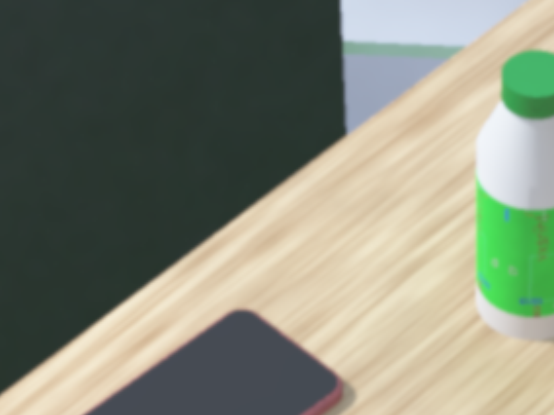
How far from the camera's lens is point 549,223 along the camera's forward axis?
1.186 metres

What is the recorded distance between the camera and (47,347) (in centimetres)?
184.1

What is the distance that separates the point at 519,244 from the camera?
1.197 m

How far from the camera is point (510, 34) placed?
1388mm

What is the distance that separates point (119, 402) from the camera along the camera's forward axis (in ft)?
3.981
